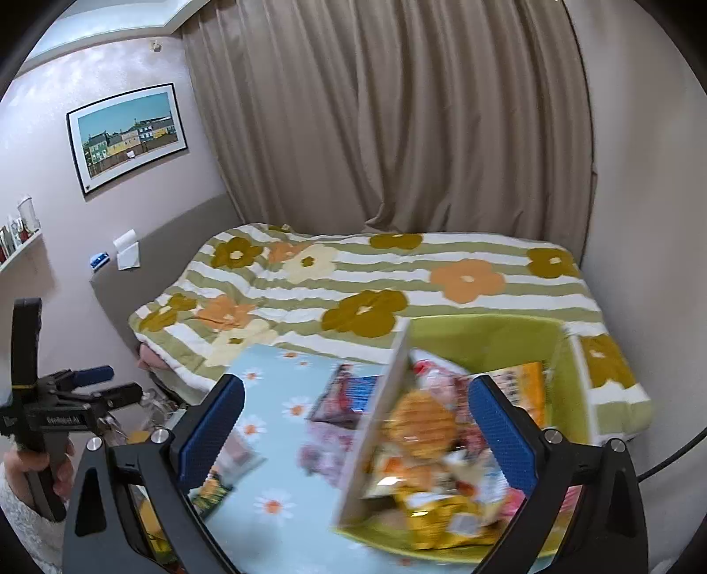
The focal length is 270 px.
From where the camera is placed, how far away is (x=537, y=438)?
2.48 inches

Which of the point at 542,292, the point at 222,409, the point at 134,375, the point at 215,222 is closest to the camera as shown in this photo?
the point at 222,409

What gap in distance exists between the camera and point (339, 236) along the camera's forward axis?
153.4 cm

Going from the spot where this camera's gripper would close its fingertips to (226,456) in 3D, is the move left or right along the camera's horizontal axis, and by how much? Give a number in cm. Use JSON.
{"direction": "left", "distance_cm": 20.3}

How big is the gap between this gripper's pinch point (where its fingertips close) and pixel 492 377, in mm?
212

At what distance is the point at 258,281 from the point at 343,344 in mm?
664

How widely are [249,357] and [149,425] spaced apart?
122.9 centimetres

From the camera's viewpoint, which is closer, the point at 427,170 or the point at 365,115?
the point at 365,115

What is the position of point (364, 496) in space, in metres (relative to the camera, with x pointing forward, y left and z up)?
(0.243, -0.011, -0.214)

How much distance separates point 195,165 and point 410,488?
1.929 meters

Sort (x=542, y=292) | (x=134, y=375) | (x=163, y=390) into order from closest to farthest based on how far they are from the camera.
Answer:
(x=542, y=292) → (x=134, y=375) → (x=163, y=390)

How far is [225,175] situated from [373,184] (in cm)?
104.3

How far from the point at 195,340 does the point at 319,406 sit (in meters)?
0.725

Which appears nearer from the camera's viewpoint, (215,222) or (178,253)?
(178,253)

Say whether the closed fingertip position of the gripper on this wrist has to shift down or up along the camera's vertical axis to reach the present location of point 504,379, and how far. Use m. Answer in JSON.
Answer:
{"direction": "down", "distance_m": 0.048}

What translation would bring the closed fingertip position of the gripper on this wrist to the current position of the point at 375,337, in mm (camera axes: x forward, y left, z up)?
(693, -62, -72)

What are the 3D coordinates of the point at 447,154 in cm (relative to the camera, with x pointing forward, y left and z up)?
(116.3, -46.9, 74.2)

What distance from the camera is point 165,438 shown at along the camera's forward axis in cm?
6.1

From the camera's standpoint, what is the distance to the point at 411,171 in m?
1.234

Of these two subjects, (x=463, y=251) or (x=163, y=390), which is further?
(x=163, y=390)

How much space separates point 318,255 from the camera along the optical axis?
4.240ft

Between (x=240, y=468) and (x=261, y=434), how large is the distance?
0.257 ft

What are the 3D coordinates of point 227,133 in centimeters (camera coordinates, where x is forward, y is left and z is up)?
(138.8, 84.1, 111.6)

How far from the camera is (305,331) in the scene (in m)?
0.880

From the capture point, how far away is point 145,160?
1036 mm

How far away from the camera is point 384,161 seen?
4.008 feet

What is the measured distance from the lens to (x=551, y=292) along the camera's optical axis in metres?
0.775
